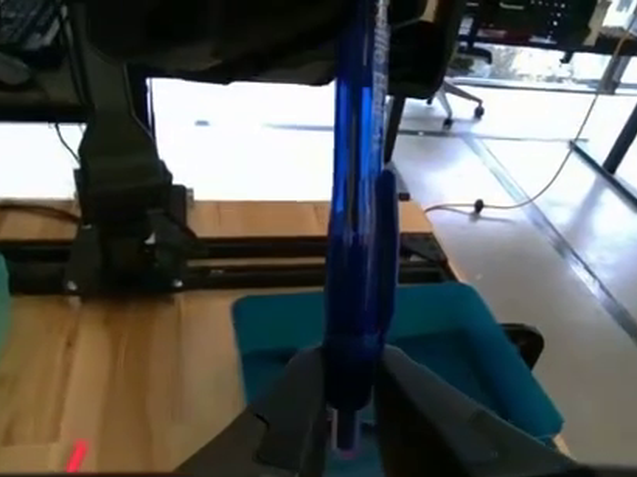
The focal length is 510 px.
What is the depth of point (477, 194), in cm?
273.5
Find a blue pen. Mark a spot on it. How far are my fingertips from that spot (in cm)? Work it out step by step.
Where the fingertips would meet: at (355, 367), depth ≈ 10.9 cm
Blue pen: at (361, 286), depth ≈ 9.9 cm
Ahead = object depth − fingertip depth = 9.9 − 10.9 = -1.0 cm
Right of the fingertips ≈ 0.0 cm
Down from the fingertips ≈ -1.8 cm
Total distance = √(ahead² + right² + down²) = √((-1.0)² + 0.0² + (-1.8)²) = 2.1 cm
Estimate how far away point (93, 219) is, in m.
0.48
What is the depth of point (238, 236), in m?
0.64
